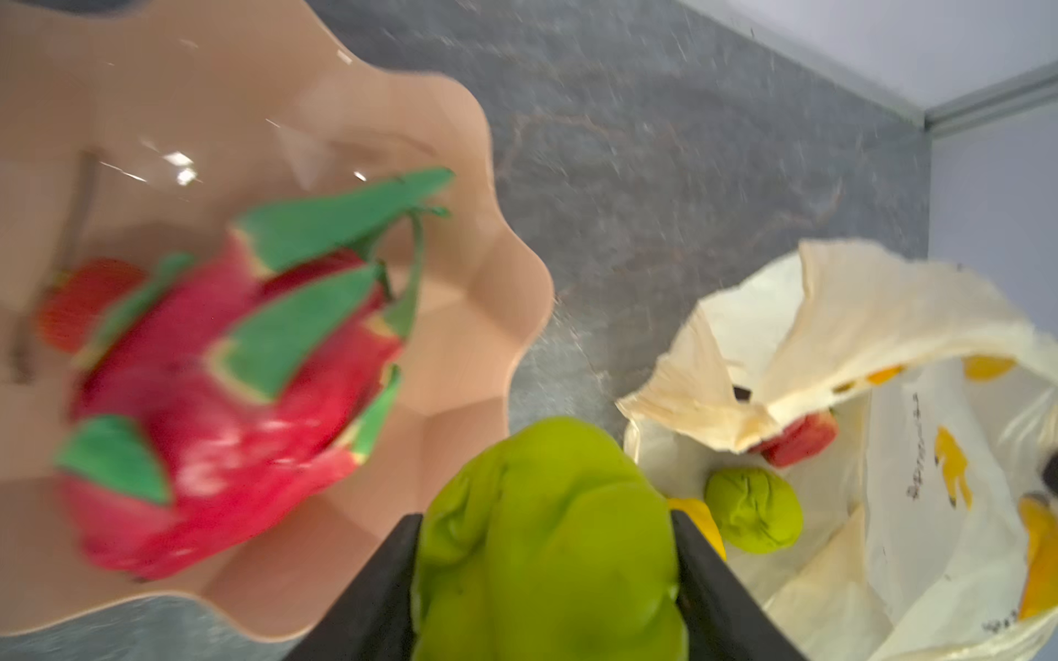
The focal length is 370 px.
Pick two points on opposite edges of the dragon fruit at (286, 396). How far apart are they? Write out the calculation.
Actual size ~ 9.0 cm
Endpoints: (210, 261), (334, 481)
Apparent size = sqrt((334 - 210)**2 + (481 - 261)**2) = 253 px
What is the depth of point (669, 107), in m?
0.320
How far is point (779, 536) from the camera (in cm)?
29.3
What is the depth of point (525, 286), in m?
0.214
